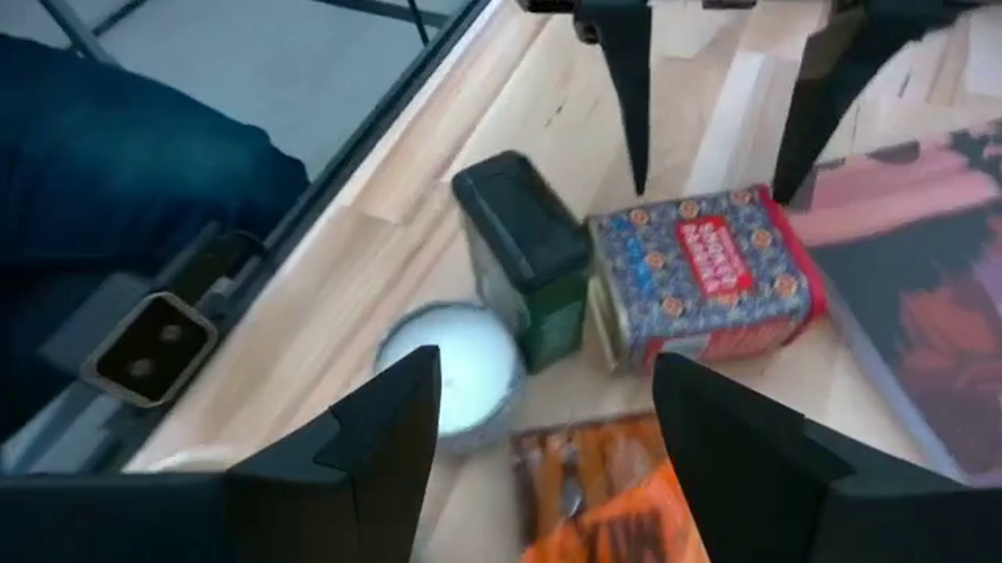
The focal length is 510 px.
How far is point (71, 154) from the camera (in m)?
0.547
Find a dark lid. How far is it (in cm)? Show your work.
Location: (529, 229)
Opposite edges: (487, 243), (556, 197)
Size in pixels = √((556 - 487)² + (243 - 197)²) = 83 px
True size ≈ 3.0 cm
Depth = focal length × true size / size in pixels = 510 × 3.0 / 83 = 18.4 cm
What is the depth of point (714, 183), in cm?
27.8
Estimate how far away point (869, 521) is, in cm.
5.3
